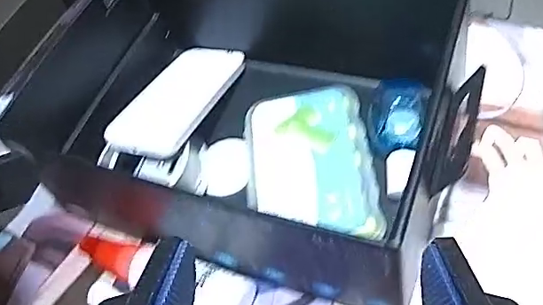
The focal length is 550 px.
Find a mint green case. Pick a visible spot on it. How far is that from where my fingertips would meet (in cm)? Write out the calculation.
Where the fingertips would meet: at (310, 266), depth ≈ 12.9 cm
Mint green case: at (314, 159), depth ≈ 22.8 cm
Forward = object depth - fingertip depth = 22.8 - 12.9 = 9.9 cm
Right of the fingertips ≈ 0.2 cm
Down from the fingertips ≈ -1.9 cm
Total distance = √(forward² + right² + down²) = √(9.9² + 0.2² + (-1.9)²) = 10.1 cm
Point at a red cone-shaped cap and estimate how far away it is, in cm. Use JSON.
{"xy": [113, 254], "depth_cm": 21.9}
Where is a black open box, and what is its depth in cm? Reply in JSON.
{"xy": [246, 225], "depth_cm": 16.7}
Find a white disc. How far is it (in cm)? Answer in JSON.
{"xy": [228, 169], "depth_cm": 25.0}
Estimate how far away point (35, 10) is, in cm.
39.2
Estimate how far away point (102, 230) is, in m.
0.244
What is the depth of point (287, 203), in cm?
21.8
